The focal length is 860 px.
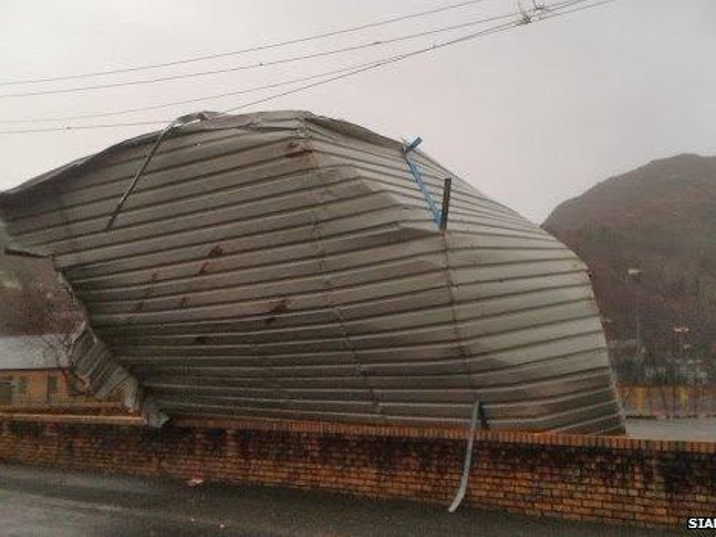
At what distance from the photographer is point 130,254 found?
35.4 ft

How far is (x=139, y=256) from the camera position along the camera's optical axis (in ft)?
35.2

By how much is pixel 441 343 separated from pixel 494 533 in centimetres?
211

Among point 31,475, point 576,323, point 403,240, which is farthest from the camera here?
point 31,475

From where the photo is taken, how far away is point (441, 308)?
9399 mm

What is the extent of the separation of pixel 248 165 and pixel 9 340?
5605 cm

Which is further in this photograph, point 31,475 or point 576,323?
point 31,475

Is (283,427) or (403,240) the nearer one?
(403,240)

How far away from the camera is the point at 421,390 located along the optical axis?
10.2 meters

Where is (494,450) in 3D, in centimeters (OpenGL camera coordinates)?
(152, -202, -955)

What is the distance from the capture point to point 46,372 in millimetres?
56658

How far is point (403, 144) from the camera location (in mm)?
10923

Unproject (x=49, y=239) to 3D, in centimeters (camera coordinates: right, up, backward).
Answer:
(-412, 39, -1136)

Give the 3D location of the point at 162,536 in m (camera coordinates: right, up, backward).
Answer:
(-1.93, -2.65, -8.43)

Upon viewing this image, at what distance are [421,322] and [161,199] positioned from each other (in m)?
3.52

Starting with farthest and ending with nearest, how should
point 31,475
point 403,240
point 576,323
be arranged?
1. point 31,475
2. point 576,323
3. point 403,240

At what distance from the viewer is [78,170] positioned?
35.5 ft

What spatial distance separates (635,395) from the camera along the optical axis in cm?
3502

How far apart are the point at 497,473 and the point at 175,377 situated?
4.82 meters

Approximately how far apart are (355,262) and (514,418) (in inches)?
103

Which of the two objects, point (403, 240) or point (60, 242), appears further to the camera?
point (60, 242)

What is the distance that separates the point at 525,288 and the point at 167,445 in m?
5.75

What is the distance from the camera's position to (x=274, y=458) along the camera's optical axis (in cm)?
1129
